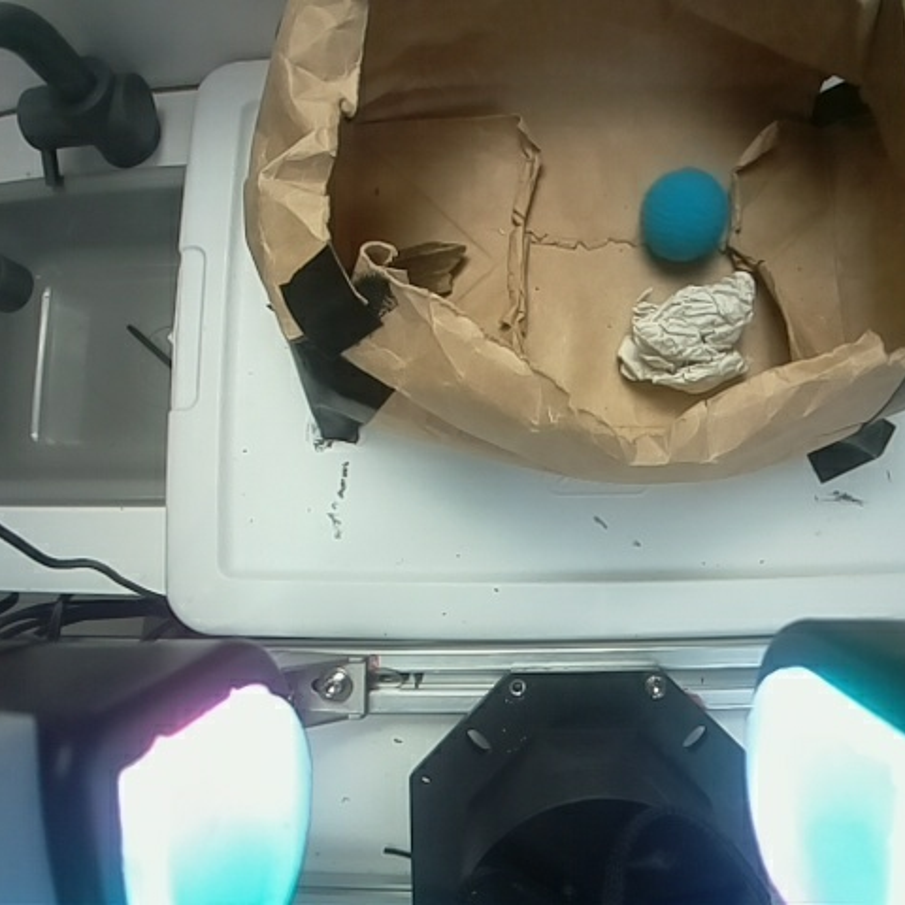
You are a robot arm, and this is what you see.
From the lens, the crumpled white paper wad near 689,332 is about 26.4 centimetres away.
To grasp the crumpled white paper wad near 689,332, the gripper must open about 4.9 centimetres.
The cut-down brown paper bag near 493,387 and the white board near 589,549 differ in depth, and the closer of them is the cut-down brown paper bag.
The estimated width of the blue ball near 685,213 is 4.0 centimetres.
